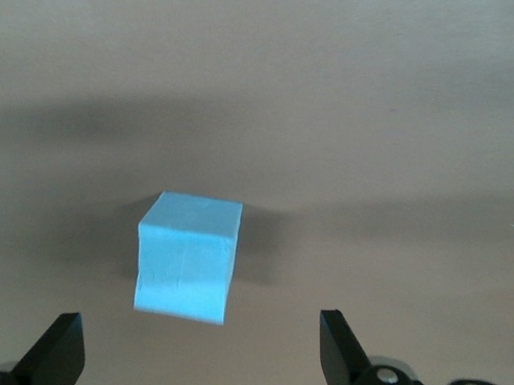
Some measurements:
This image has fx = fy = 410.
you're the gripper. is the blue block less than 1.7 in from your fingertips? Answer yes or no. no
